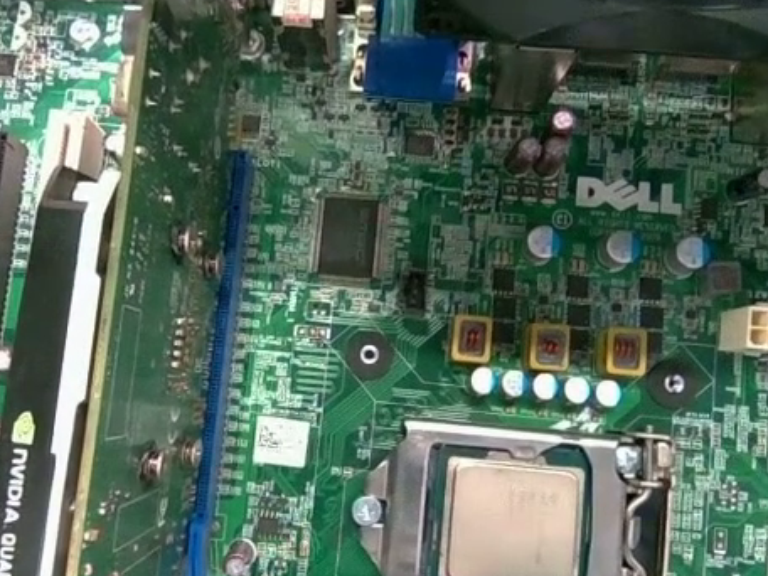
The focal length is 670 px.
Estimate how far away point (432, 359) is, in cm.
16.4
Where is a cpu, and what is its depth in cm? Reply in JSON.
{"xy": [514, 526], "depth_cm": 15.6}
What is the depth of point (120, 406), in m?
0.102
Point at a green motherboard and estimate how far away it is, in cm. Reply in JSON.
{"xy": [354, 167], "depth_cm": 16.9}
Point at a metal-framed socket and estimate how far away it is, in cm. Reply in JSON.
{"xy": [639, 543], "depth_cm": 15.7}
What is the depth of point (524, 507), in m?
0.156
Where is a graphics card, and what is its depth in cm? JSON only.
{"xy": [53, 472], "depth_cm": 9.6}
